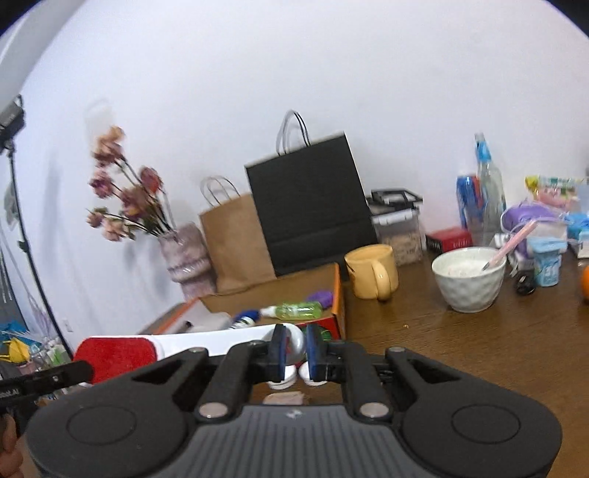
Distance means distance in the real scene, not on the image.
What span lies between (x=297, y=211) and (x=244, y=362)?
0.560 m

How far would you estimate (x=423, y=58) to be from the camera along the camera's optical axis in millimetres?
510

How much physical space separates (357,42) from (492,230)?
1.920ft

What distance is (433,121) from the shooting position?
56.8 centimetres

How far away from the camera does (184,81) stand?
2.206 ft

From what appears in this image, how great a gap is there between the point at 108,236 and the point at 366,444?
820 mm

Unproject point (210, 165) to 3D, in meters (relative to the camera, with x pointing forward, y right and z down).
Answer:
(0.746, -0.252, -0.295)

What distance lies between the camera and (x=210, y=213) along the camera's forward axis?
0.750 m

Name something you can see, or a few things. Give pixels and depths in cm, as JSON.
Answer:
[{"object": "box", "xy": [338, 298], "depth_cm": 39.0}, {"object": "yellow mug", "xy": [374, 270], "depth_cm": 46.3}, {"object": "pink spoon", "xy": [510, 245], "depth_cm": 30.8}, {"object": "green bottle", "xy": [298, 310], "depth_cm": 49.1}]

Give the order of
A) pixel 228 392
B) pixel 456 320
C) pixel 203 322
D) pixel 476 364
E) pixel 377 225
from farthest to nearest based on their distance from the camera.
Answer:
pixel 377 225 > pixel 203 322 > pixel 456 320 > pixel 476 364 > pixel 228 392

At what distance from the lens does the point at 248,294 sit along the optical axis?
588 millimetres

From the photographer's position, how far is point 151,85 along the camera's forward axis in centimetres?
69.6

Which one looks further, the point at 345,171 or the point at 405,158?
the point at 405,158

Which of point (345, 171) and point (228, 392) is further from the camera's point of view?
point (345, 171)

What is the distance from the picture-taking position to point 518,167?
53.6 centimetres

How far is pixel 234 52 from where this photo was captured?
61.4 centimetres

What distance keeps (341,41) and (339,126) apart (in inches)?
10.21

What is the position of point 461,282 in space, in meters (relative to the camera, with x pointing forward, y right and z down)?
(0.314, 0.219, 0.023)
